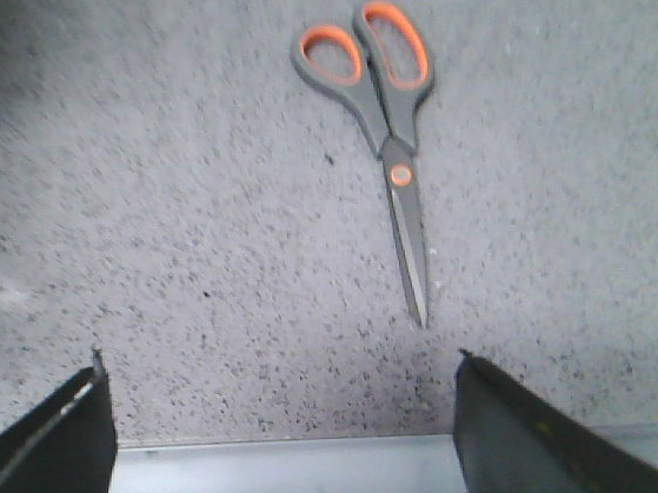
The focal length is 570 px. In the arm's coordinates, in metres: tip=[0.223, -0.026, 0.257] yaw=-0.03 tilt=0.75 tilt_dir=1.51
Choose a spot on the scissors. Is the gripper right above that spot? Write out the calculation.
Scissors: pixel (384, 100)
Where the gripper would land: (279, 448)
Gap right in the image ≈ 0.063 m
Gap up in the image ≈ 0.179 m
Image right, in the arm's axes = (cos(yaw), sin(yaw)) = (cos(-0.03), sin(-0.03)) = (1.000, -0.030)
Image up, in the arm's axes = (-sin(yaw), cos(yaw)) = (0.030, 1.000)
Move = gap right * image right + gap up * image up = 0.063 * (1.000, -0.030) + 0.179 * (0.030, 1.000) = (0.068, 0.177) m
Goal = tip + move = (0.223, -0.026) + (0.068, 0.177) = (0.291, 0.151) m
Distance to move = sqrt(0.068^2 + 0.177^2) = 0.190 m
Lined up (within 0.02 m)? 0.190 >= 0.02, so no
